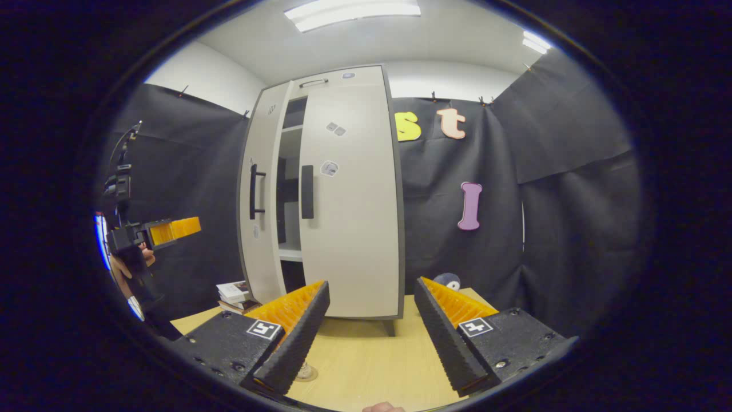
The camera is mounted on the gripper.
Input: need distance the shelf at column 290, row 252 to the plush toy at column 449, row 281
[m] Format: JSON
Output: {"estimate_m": 0.570}
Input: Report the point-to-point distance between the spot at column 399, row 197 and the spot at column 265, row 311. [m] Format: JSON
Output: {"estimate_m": 0.410}
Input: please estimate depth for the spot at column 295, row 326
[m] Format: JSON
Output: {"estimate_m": 0.077}
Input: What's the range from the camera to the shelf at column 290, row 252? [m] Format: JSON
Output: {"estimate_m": 0.591}
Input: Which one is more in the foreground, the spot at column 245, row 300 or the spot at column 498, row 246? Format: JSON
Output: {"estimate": "spot at column 245, row 300"}
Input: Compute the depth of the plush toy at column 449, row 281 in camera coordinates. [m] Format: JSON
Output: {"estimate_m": 0.553}
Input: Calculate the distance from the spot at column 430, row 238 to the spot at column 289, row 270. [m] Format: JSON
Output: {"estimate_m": 0.753}
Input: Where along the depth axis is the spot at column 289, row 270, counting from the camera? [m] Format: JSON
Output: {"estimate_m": 0.757}
